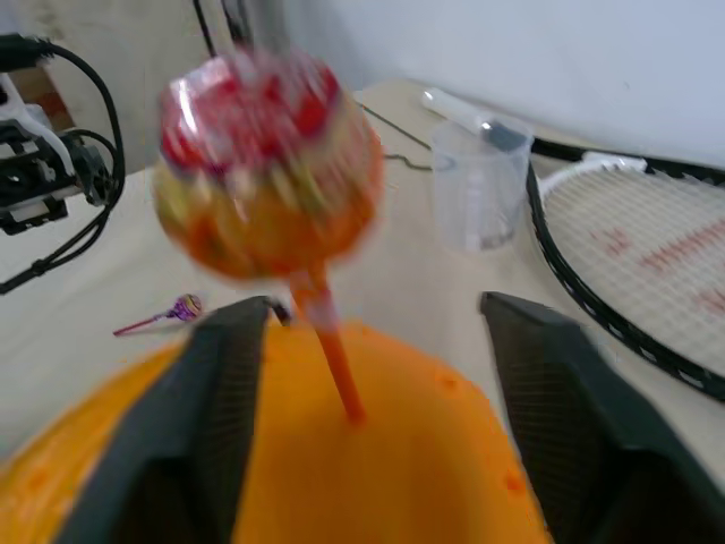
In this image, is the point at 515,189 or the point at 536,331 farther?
the point at 515,189

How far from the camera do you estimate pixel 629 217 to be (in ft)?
1.387

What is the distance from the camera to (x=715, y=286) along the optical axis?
34.9 centimetres

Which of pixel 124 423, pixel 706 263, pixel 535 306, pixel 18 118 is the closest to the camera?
pixel 124 423

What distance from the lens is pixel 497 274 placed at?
408mm

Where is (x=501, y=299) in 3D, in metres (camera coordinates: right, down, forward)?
(0.031, 0.006, 0.096)

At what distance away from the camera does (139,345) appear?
0.416 m

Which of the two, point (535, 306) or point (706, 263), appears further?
point (706, 263)

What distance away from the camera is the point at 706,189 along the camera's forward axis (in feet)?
1.411

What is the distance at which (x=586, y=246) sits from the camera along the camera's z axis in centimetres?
40.4

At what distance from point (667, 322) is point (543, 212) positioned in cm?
14.5

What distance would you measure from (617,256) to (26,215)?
45.2 centimetres

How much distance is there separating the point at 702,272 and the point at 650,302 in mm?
60

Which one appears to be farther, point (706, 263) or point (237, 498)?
point (706, 263)

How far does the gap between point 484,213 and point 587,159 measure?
6.86 inches

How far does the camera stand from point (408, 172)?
55.5 cm

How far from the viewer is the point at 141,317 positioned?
0.442 meters

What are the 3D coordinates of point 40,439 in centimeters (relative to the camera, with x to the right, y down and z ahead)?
(-10.0, 5.4, 14.2)

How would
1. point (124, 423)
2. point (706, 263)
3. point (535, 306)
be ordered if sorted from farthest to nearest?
point (706, 263) → point (535, 306) → point (124, 423)

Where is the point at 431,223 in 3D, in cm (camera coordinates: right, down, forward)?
(8.1, -4.9, 48.0)

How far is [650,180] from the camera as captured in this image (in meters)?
0.453

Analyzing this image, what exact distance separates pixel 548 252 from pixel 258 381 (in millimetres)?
355

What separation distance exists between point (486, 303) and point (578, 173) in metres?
0.446
